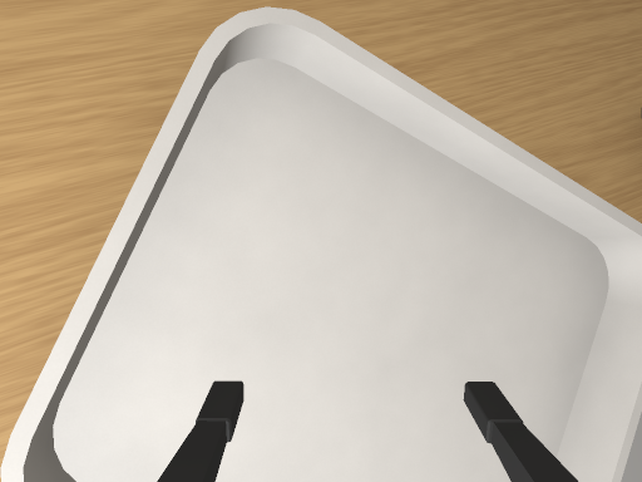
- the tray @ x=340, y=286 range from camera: 0.223 metres
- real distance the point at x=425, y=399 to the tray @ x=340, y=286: 0.083 metres
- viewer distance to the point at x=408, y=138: 0.236 metres
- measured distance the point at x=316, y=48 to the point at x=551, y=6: 0.180 metres
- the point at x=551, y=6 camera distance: 0.271 metres
